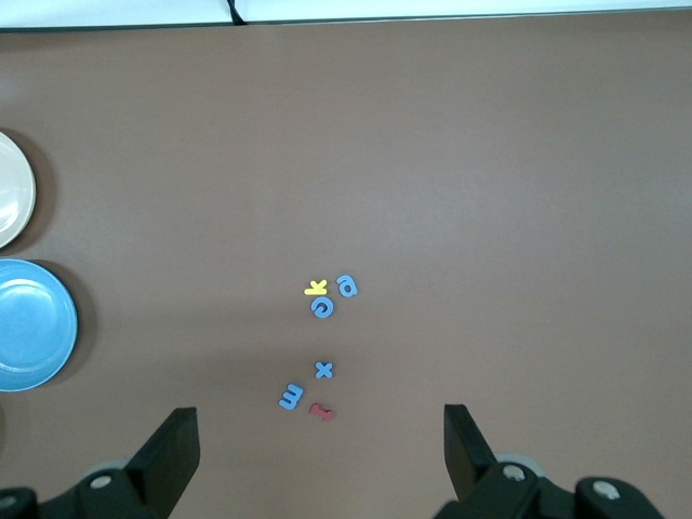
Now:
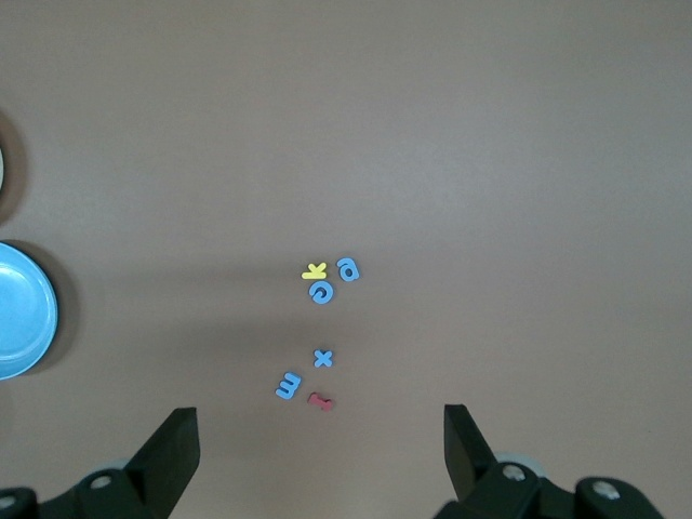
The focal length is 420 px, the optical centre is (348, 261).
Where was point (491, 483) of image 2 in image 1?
on the gripper
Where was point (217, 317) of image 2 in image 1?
[225, 331]
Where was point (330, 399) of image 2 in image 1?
[330, 409]
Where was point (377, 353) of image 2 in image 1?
[375, 364]
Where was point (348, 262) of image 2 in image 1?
[347, 279]
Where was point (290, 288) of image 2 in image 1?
[293, 303]
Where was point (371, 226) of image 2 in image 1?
[368, 246]
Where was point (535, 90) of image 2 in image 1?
[514, 124]
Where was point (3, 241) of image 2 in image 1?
[31, 261]
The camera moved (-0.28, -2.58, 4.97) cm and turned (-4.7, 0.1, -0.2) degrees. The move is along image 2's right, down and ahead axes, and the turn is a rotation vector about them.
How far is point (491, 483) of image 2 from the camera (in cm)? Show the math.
Match in image 1: it moves with the camera, so can't triangulate
Estimated depth ≈ 10.1 cm
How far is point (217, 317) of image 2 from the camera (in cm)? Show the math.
Match in image 1: (225, 331)
Lens distortion: small
With the camera's turn undone = (225, 331) rotated by (4.7, -0.1, 0.2) degrees = (225, 296)
Shift in y = 296 - 317 = -21 px
Pixels from centre = 296 - 261 = 35 px
Depth = (focal length · move down - pixels from centre · move ahead) / shift = (420 · (-2.58) - 35 · 4.97) / (-21) = (-1083.6 - 173.95) / (-21) = -1257.55 / (-21) = 59.9 cm
